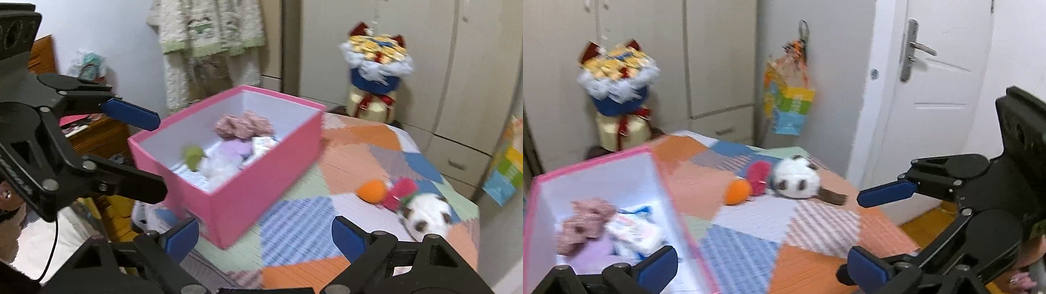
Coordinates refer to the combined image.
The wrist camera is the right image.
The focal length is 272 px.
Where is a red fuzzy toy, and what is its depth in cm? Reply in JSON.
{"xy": [759, 174], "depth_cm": 48.2}
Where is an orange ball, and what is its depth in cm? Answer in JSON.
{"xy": [738, 192], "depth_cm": 46.7}
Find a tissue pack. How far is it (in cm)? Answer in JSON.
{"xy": [635, 230], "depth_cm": 34.2}
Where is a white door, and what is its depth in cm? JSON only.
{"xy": [938, 70], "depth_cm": 83.1}
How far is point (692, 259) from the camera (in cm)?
28.5
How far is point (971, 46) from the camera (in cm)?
83.7
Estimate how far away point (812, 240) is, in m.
0.414
